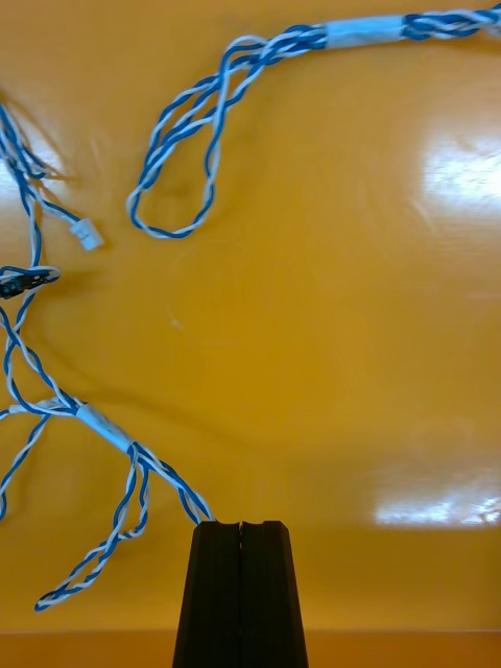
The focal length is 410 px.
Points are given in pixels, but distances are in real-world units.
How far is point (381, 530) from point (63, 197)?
6.06 inches

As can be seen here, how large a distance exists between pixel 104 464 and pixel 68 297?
0.191ft

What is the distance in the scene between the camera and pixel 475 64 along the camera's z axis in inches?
4.37

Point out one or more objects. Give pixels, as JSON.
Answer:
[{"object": "blue-white cable", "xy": [188, 157]}]

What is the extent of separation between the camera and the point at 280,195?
0.392 ft

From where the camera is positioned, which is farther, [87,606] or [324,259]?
[87,606]

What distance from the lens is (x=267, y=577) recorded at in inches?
3.35

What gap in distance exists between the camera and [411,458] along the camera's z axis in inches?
5.56

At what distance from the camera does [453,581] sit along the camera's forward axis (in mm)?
155

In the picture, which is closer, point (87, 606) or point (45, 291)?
point (45, 291)

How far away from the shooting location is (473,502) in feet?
0.479

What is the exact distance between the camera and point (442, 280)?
0.126 metres

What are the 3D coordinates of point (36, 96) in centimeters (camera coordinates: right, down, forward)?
(-5.7, -6.6, 11.3)

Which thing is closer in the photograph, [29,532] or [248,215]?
[248,215]

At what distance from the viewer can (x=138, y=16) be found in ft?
0.354

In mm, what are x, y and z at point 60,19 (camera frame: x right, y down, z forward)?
(-48, -84, 108)

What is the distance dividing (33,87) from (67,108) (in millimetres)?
10

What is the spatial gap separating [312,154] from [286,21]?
3.4cm
